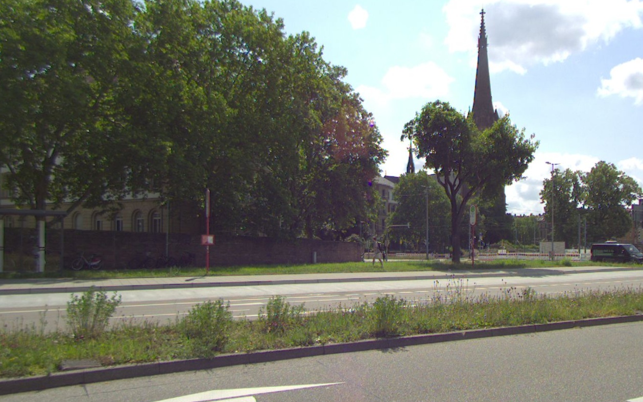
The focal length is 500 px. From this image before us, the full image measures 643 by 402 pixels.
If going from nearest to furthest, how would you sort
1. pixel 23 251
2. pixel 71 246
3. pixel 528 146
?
pixel 23 251 < pixel 71 246 < pixel 528 146

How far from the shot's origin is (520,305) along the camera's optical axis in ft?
29.7

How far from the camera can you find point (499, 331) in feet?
25.5

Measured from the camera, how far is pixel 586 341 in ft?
23.3

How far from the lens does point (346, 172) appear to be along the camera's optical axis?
44.1 metres

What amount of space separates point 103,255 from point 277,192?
1258 cm

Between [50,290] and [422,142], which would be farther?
[422,142]

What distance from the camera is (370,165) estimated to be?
47.2 m

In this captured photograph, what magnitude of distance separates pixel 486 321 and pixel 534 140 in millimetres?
27816

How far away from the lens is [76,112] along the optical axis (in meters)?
25.5

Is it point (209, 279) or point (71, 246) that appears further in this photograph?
point (71, 246)

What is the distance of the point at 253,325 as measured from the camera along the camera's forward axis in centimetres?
748

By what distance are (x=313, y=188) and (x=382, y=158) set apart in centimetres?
696

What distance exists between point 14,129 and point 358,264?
18.8m

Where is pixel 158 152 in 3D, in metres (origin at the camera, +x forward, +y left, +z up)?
(27.14, 8.37, 2.35)

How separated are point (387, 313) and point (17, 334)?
183 inches

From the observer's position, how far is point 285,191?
39488 millimetres

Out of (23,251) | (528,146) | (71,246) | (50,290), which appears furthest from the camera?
(528,146)

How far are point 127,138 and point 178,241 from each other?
33.0ft

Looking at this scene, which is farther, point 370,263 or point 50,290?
point 370,263

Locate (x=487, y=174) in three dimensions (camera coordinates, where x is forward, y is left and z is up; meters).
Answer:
(32.25, -10.90, 1.66)

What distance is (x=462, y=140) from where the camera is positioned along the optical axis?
33429 millimetres

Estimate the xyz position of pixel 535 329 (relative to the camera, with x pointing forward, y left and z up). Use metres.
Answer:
(7.94, -3.56, -2.04)
